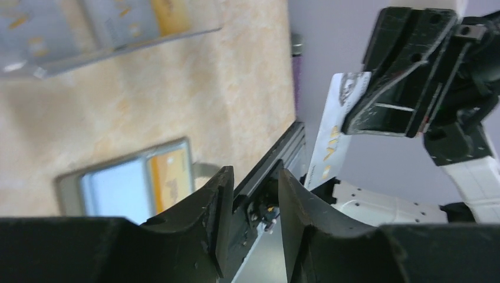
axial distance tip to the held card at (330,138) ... 33 mm
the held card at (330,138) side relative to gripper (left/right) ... right
